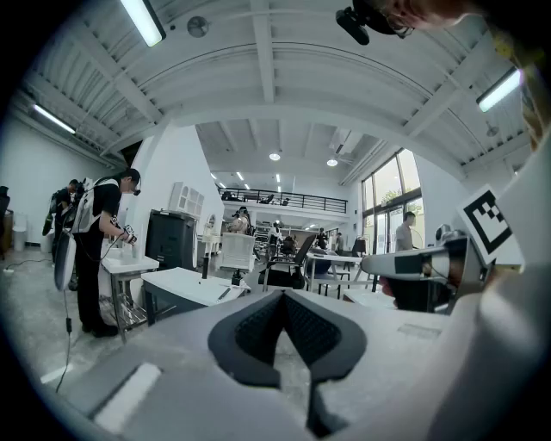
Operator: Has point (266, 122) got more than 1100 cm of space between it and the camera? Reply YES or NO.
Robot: NO
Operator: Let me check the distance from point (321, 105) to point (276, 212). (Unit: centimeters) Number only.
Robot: 548.3
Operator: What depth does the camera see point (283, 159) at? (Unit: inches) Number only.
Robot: 257.8
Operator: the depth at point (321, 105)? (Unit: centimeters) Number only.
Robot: 111.6
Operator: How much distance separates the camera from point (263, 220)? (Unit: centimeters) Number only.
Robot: 700.5
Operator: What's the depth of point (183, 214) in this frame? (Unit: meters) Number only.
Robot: 1.507
